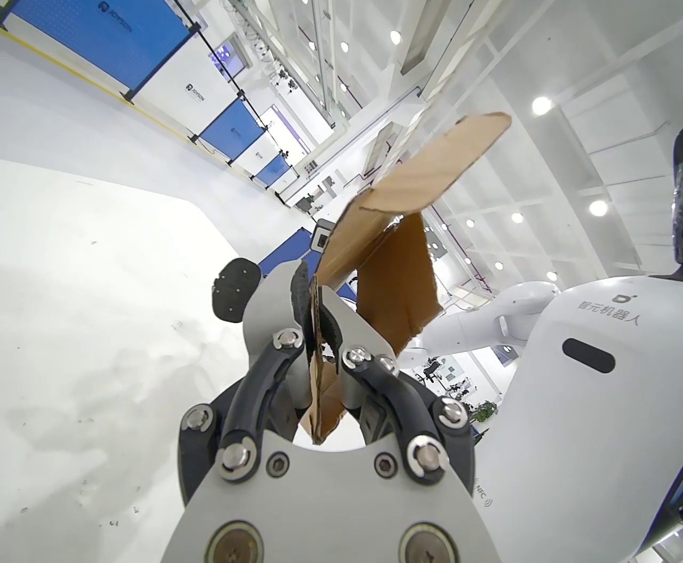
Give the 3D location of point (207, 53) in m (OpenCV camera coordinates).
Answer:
(-1.511, -2.838, 2.899)

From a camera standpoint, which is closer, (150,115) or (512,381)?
(512,381)

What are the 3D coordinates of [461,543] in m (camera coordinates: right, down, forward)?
(0.026, 0.051, 0.046)

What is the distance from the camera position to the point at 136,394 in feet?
0.91

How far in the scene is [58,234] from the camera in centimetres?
31.3

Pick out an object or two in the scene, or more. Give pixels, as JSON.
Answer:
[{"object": "carton", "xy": [427, 176]}]

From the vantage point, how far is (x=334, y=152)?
6.20 metres

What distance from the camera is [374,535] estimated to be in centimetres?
4.7

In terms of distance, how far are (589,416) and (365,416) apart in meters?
0.34

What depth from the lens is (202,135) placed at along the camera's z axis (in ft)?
12.84

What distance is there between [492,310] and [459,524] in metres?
0.58

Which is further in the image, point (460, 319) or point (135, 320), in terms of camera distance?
point (460, 319)

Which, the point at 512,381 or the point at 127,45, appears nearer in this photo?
the point at 512,381

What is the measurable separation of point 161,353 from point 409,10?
6.04 metres

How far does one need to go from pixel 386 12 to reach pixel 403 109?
187.0 centimetres

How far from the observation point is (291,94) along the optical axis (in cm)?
641.4

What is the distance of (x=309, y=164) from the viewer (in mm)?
6530

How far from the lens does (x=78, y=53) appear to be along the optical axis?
2.03 m
